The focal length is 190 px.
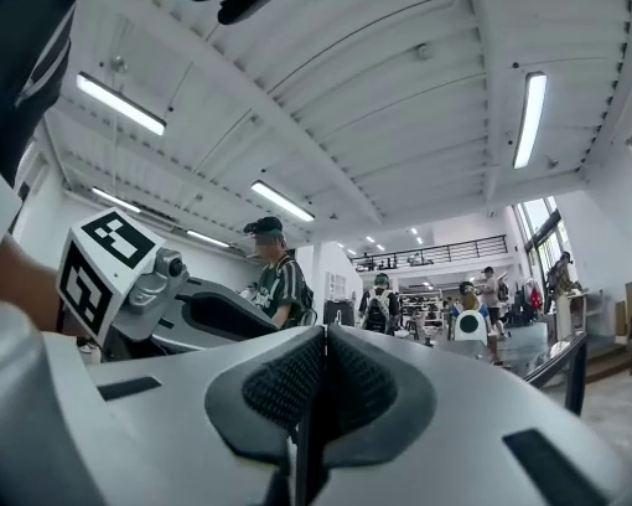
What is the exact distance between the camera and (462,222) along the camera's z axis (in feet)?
13.896

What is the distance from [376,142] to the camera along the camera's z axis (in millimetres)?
1877

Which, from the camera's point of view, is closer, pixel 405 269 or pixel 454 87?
pixel 454 87

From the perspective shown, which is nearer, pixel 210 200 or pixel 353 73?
pixel 353 73

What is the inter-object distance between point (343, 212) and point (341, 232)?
594 millimetres

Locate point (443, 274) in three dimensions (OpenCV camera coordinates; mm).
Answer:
(3575, 690, 4689)

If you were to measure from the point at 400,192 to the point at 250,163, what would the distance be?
2.373m

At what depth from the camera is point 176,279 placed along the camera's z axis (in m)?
0.171

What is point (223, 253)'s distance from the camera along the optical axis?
5.279m

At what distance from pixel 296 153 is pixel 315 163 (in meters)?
0.294

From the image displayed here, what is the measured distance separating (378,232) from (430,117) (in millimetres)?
2371

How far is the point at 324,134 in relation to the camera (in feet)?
6.095

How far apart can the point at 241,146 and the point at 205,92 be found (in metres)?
0.810

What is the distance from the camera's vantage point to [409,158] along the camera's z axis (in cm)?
203.3

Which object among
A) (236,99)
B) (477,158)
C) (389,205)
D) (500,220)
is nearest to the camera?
(236,99)

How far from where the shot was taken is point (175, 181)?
2.896 metres

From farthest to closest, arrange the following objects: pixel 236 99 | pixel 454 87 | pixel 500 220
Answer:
pixel 500 220, pixel 236 99, pixel 454 87

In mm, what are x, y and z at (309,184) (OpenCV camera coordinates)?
(-112, -1068, 2783)

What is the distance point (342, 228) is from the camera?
401.4 cm

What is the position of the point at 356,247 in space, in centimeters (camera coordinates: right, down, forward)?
(109.2, -14.2, 500.9)

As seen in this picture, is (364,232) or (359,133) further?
(364,232)

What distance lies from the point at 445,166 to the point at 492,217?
11.376 feet

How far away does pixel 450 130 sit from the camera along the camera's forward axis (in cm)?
151.9
